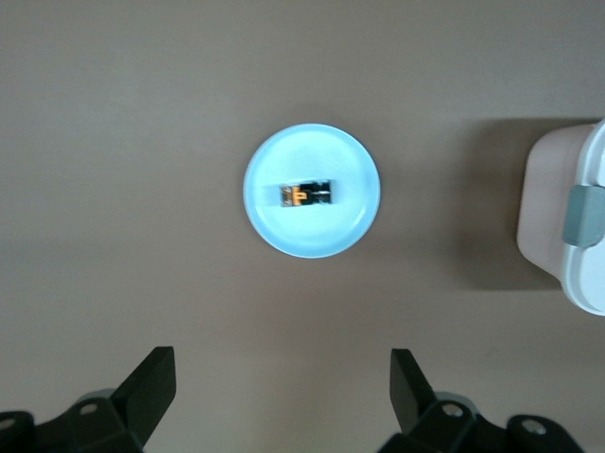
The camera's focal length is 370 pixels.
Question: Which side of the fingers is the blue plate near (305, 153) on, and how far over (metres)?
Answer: 0.010 to the right

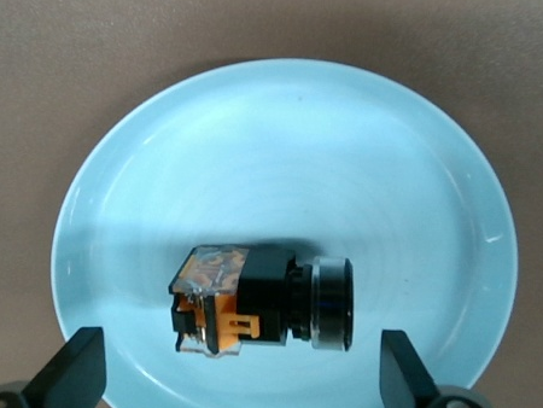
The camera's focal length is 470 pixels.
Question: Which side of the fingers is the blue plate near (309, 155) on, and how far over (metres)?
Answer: 0.025 to the right

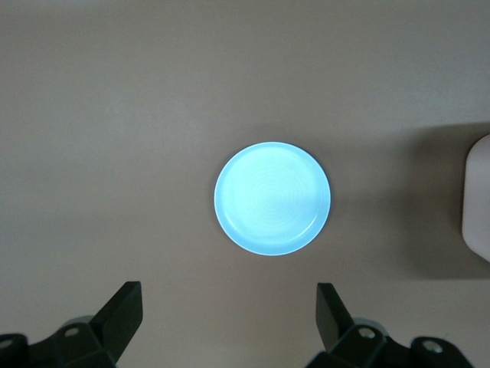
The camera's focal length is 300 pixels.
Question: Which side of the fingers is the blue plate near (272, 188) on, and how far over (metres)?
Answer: 0.052 to the right

